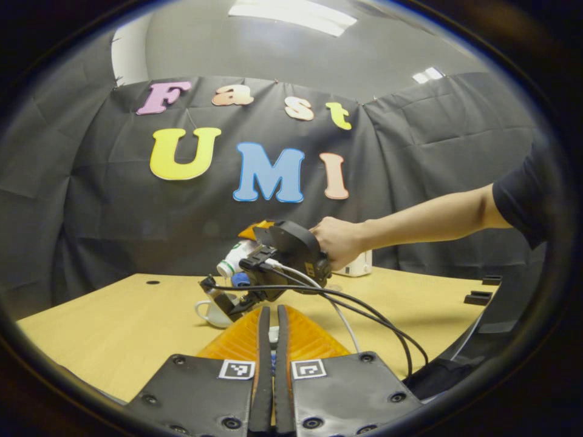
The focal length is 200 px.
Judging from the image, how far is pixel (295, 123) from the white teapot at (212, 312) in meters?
Straight line: 1.142 meters.
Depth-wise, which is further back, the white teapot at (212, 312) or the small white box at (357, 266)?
the small white box
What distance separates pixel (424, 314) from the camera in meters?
Its depth is about 0.354 meters.
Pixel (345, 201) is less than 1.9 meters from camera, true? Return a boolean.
true
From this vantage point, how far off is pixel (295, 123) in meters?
Maybe 1.054 meters.
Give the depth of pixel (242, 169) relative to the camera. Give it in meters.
Pixel (242, 169) sits about 0.889 meters away.
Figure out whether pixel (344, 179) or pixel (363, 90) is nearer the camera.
Pixel (344, 179) is nearer the lens.
